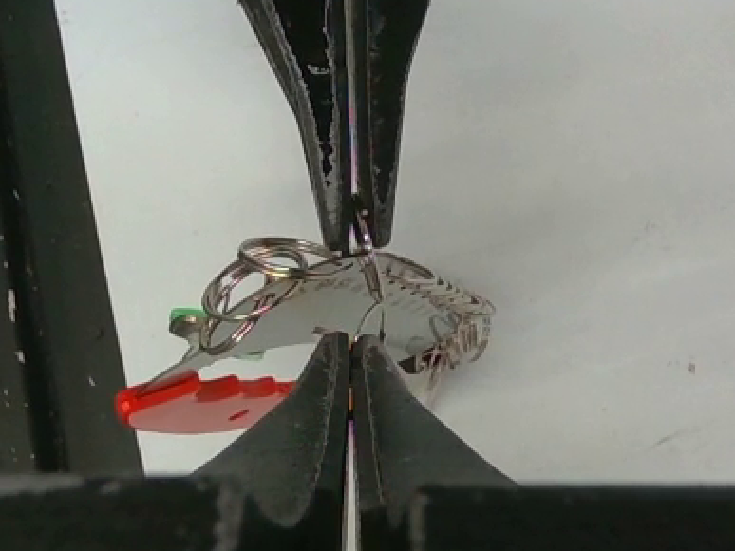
Operator: the depth at pixel column 75, row 382? I need it in inches.
Robot: 13.0 inches
Operator: Determine the distance from pixel column 716, row 162 to pixel column 462, row 424. I need it in inches.
Robot: 7.3 inches
Operator: How far apart are pixel column 302, row 225 and pixel column 295, row 213 in real space, point to point? I need it in inches.
Robot: 0.3 inches
Operator: Is pixel column 462, row 424 or pixel column 308, row 152 the nearer one?
Robot: pixel column 308, row 152
Operator: What's the depth of pixel column 302, row 225 in this frame? I need it in inches.
Robot: 13.9 inches
Operator: Could you estimate how far pixel column 295, row 213 is from the camera? I need it in inches.
Robot: 14.0 inches
